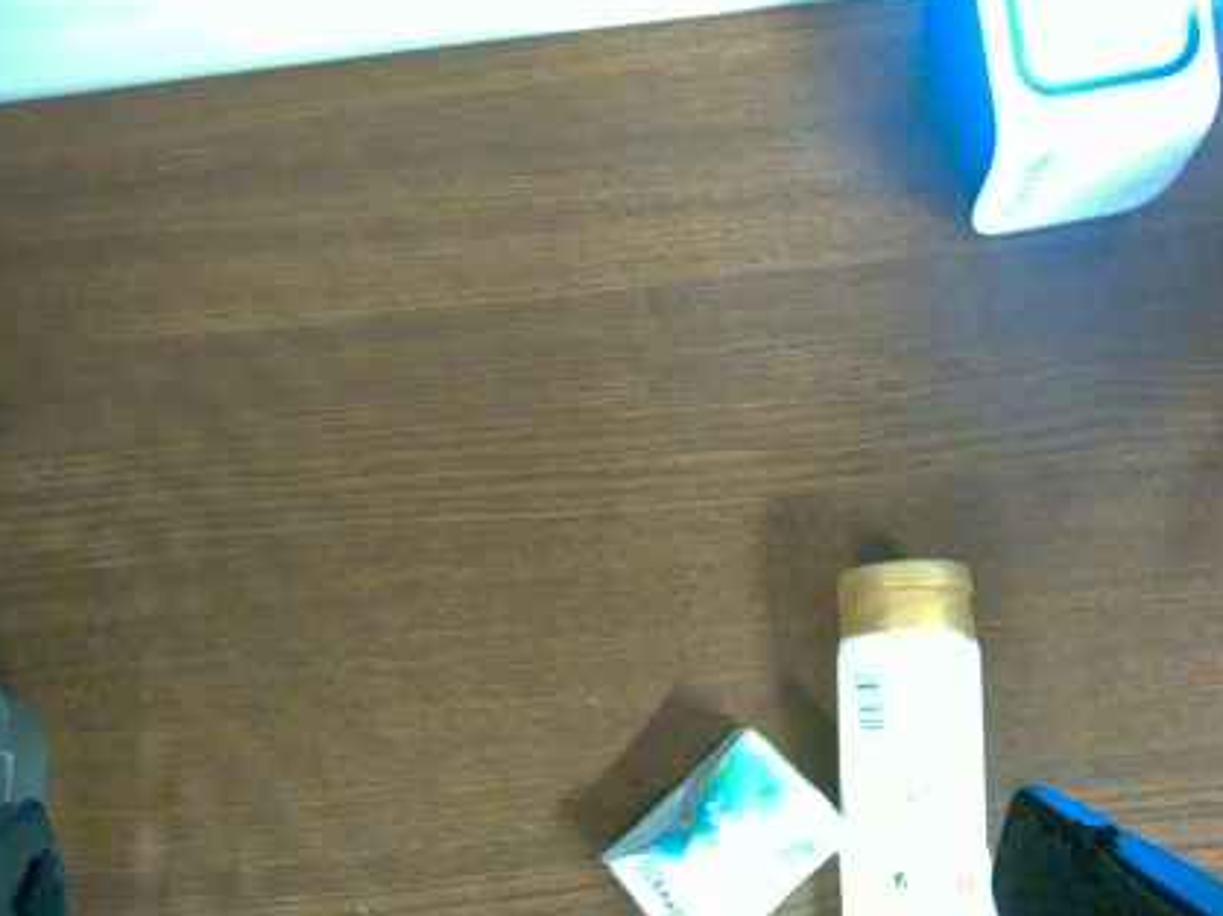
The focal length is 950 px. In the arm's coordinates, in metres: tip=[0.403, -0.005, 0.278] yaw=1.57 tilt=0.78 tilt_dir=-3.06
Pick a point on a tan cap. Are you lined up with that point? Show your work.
Tan cap: at (905, 595)
Going straight down, the gripper lands at: (587, 830)
Error right in the image ≈ 0.119 m
Error up in the image ≈ 0.084 m
Image right, in the arm's axes = (cos(yaw), sin(yaw)) = (cos(1.57), sin(1.57)) = (0.001, 1.000)
Image up, in the arm's axes = (-sin(yaw), cos(yaw)) = (-1.000, 0.001)
Move = error right * image right + error up * image up = 0.119 * (0.001, 1.000) + 0.084 * (-1.000, 0.001) = (-0.084, 0.119) m
Target = tip + move = (0.403, -0.005) + (-0.084, 0.119) = (0.319, 0.114) m
Length of the move = sqrt((-0.084)^2 + 0.119^2) = 0.146 m
Lined up (within 0.02 m)? 0.146 >= 0.02, so no
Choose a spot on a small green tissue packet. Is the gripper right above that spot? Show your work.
Small green tissue packet: at (738, 835)
Going straight down, the gripper lands at: (587, 830)
Error right in the image ≈ 0.054 m
Error up in the image ≈ -0.001 m
Image right, in the arm's axes = (cos(yaw), sin(yaw)) = (cos(1.57), sin(1.57)) = (0.001, 1.000)
Image up, in the arm's axes = (-sin(yaw), cos(yaw)) = (-1.000, 0.001)
Move = error right * image right + error up * image up = 0.054 * (0.001, 1.000) + (-0.001) * (-1.000, 0.001) = (0.001, 0.054) m
Target = tip + move = (0.403, -0.005) + (0.001, 0.054) = (0.404, 0.049) m
Length of the move = sqrt(0.001^2 + 0.054^2) = 0.054 m
Lined up (within 0.02 m)? 0.054 >= 0.02, so no
